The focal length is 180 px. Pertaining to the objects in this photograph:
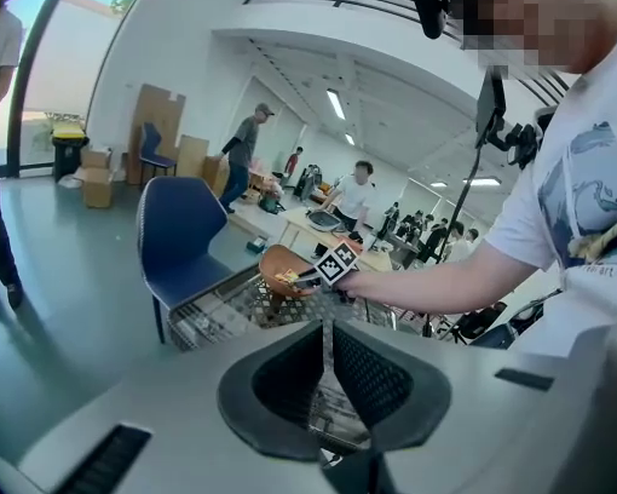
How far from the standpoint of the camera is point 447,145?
2474 mm

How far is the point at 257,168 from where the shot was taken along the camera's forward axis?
11.484 feet

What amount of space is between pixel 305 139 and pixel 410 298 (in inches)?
223.66

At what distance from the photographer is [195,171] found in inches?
117.59

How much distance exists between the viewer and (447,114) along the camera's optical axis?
1.761m

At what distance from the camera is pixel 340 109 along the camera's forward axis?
2930 millimetres

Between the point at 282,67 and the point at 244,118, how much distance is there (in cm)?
132.8

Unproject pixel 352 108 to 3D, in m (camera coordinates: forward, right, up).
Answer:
(3.295, 0.920, 3.047)

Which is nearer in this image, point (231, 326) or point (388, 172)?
point (231, 326)

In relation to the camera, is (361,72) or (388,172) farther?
(388,172)

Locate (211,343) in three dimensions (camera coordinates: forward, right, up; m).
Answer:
(0.383, -0.228, -0.224)

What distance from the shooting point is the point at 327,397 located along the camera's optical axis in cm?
37.1

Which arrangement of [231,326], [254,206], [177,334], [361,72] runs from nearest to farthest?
[177,334], [231,326], [361,72], [254,206]

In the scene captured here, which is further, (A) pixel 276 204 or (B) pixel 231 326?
(A) pixel 276 204

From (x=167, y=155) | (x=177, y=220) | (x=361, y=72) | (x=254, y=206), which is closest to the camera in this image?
(x=177, y=220)

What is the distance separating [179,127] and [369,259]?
134.80 inches

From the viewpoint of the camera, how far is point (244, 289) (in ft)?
1.916

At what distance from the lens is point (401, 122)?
2.841 m

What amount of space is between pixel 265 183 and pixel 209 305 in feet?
13.319

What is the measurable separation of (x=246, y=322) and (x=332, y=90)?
3315mm

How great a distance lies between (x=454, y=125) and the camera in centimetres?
187.5

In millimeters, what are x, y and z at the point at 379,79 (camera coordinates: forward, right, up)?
(1868, 959, 2383)

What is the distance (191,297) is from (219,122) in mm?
3716
